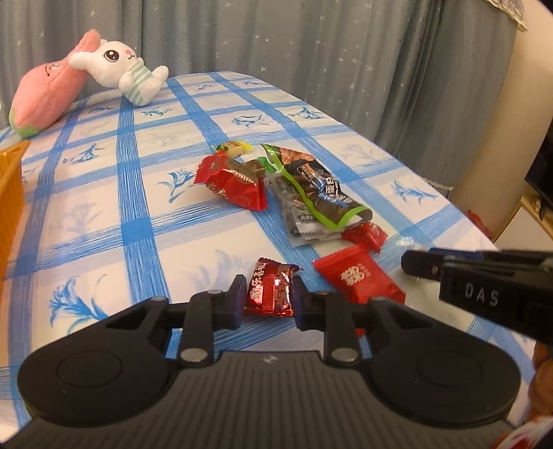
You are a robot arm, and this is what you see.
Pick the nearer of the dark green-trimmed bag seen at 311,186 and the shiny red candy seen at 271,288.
the shiny red candy
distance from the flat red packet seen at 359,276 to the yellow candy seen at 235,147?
20.8 cm
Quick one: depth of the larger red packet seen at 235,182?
21.7 cm
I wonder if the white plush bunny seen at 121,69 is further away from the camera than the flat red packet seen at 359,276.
yes
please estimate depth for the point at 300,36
69.3 cm
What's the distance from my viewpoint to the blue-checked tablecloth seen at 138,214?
21.3 cm
